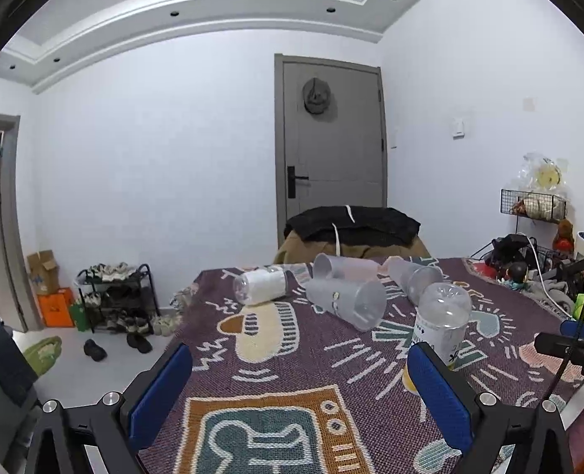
sensor-to-pixel [455, 158] distance (inches)	46.2
dist pixel [489, 165] to pixel [236, 262] (inches)	69.3
proximity winner pixel [489, 165] vs pixel [236, 262]	pixel [489, 165]
depth of pixel [512, 294] (inches)	18.1
pixel [283, 331] camera distance (inches)	16.4
